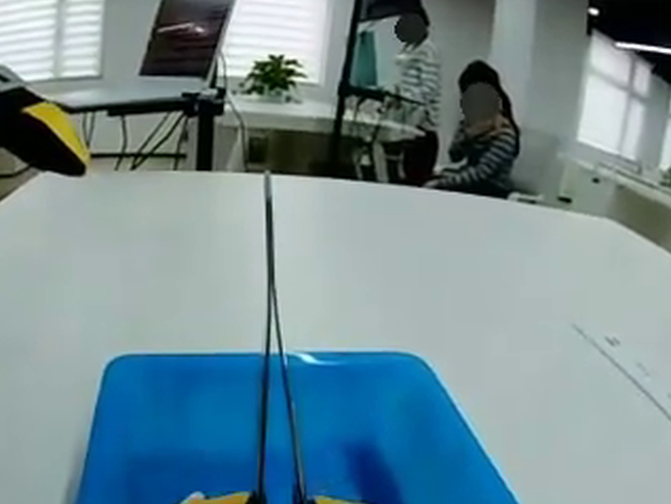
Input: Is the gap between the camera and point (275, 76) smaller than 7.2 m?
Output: Yes
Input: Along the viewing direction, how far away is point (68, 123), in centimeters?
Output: 17.9 cm
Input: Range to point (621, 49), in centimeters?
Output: 431.2 cm
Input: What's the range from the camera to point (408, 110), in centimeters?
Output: 220.0 cm
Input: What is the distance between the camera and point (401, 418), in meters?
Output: 0.166 m
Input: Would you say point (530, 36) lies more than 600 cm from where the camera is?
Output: No
